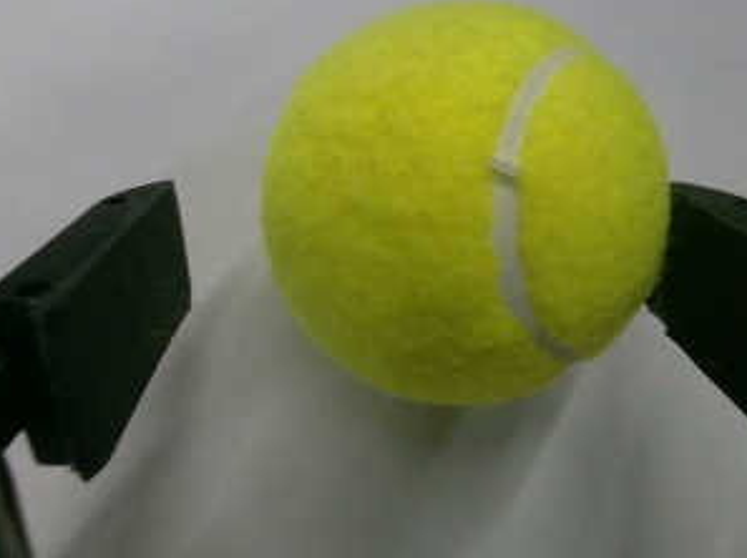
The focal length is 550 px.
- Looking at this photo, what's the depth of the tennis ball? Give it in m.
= 0.063
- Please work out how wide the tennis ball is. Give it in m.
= 0.055
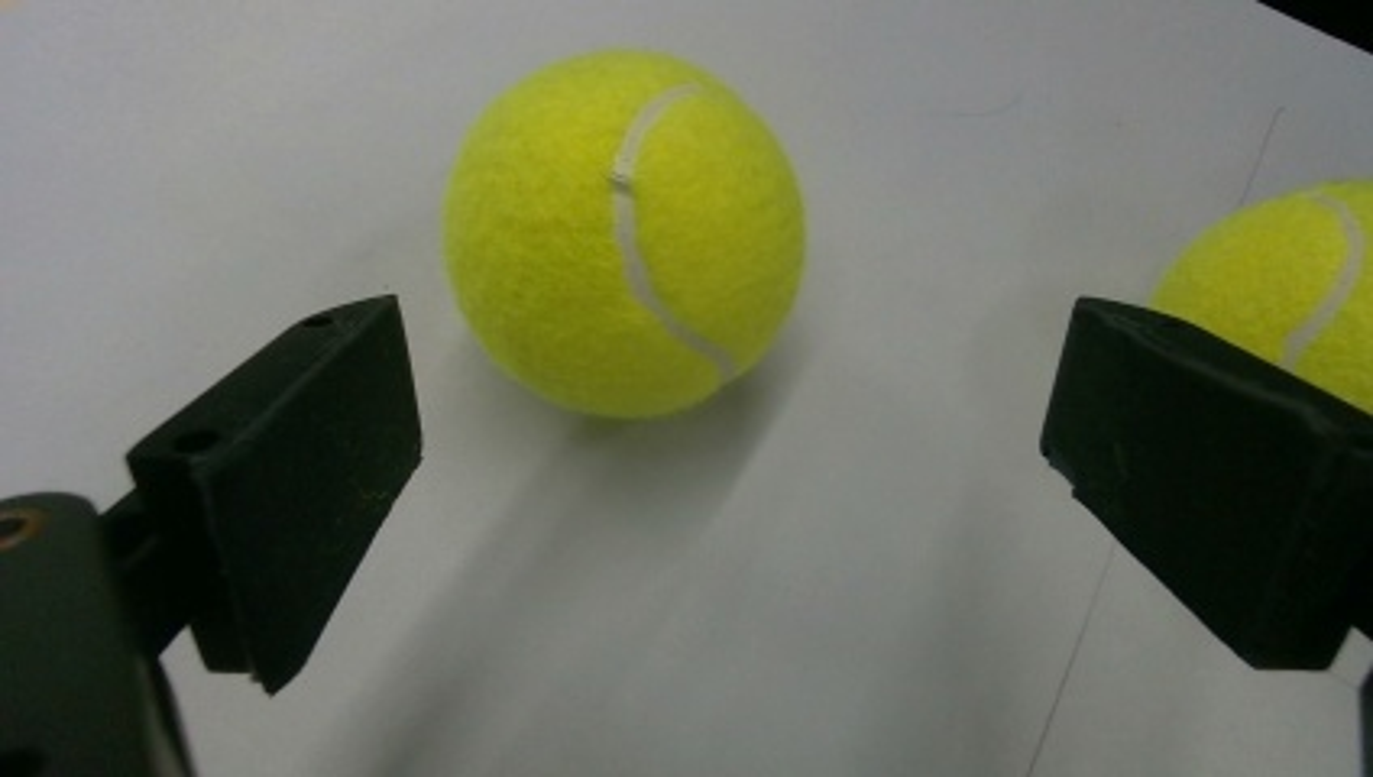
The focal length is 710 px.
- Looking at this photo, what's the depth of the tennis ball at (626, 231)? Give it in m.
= 0.104
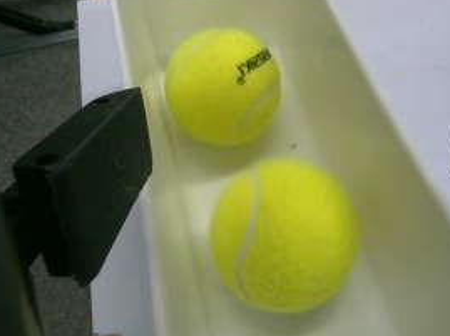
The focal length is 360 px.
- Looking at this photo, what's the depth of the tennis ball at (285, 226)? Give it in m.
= 0.150
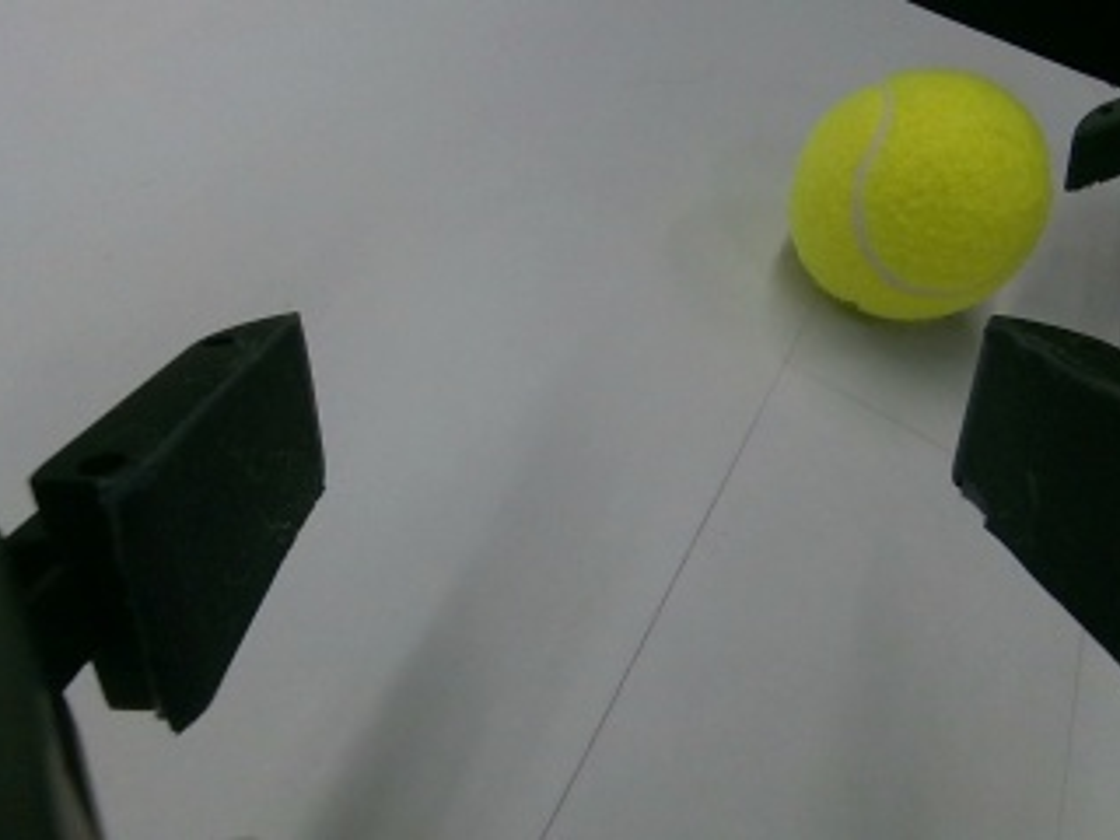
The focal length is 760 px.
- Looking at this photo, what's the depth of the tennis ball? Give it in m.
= 0.182
